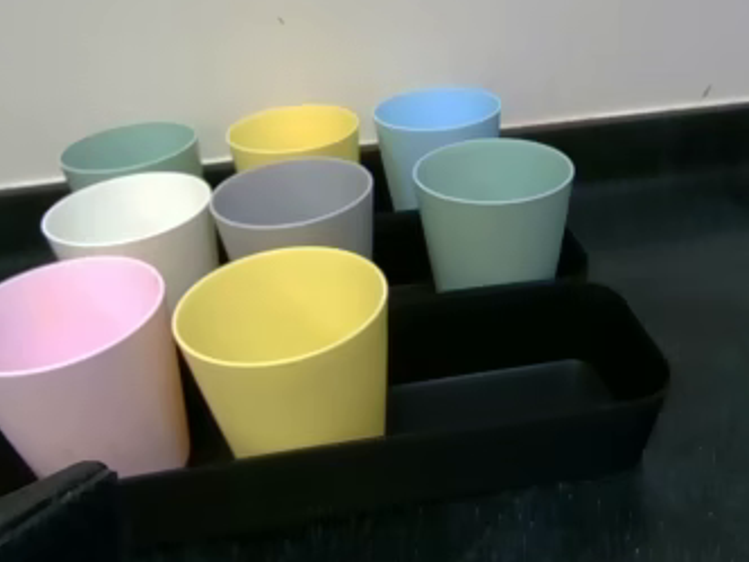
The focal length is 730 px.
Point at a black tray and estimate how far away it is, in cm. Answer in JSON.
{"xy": [524, 364], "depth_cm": 35.2}
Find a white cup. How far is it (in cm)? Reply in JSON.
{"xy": [138, 217], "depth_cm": 35.6}
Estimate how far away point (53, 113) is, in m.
0.453
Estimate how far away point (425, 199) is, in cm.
33.2
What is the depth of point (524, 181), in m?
0.368
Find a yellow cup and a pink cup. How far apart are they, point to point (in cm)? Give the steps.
Yellow cup: at (278, 326), depth ≈ 29.1 cm
Pink cup: at (57, 341), depth ≈ 28.4 cm
Difference across the image ≈ 8.5 cm
Depth difference = 29.1 - 28.4 = 0.7 cm
Total distance = √(difference across the image² + depth difference²) = √(8.5² + 0.7²) = 8.5 cm
